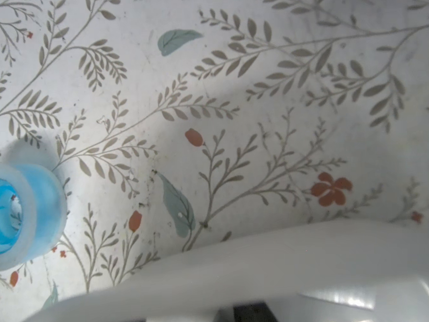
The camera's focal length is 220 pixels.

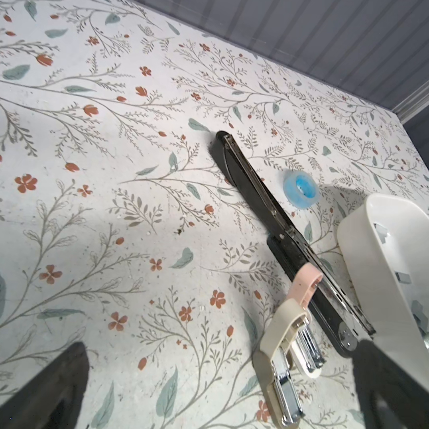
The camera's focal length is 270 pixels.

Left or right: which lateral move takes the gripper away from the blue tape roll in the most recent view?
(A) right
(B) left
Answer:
B
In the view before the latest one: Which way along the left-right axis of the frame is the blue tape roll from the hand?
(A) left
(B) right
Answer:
A
